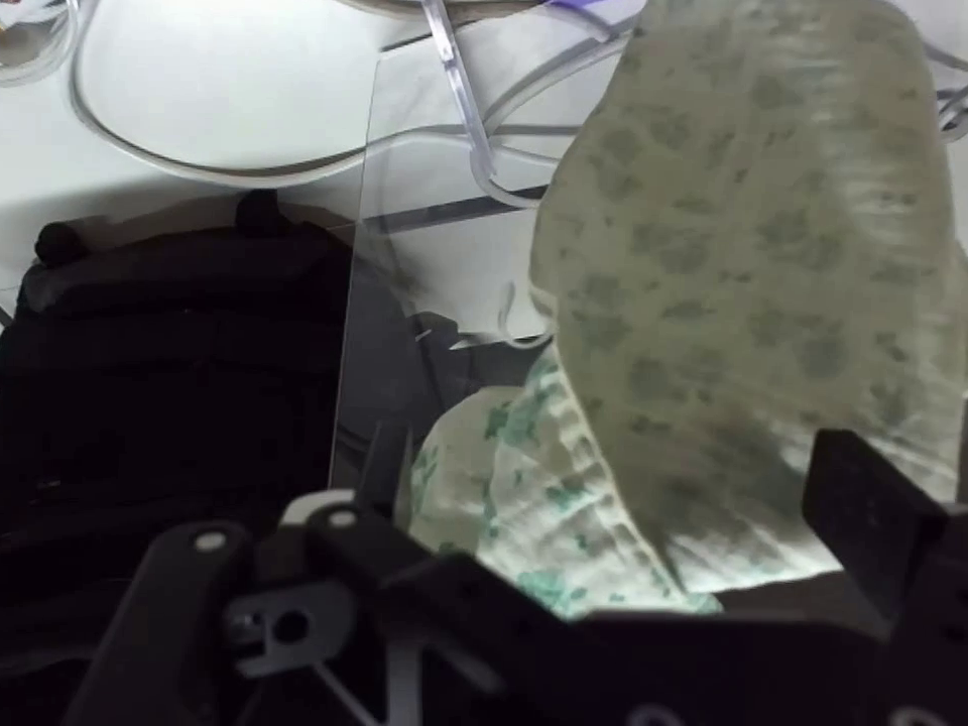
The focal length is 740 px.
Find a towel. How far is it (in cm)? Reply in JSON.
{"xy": [753, 253], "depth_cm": 21.4}
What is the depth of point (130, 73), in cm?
49.2
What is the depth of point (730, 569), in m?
0.174
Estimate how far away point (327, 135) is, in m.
0.538
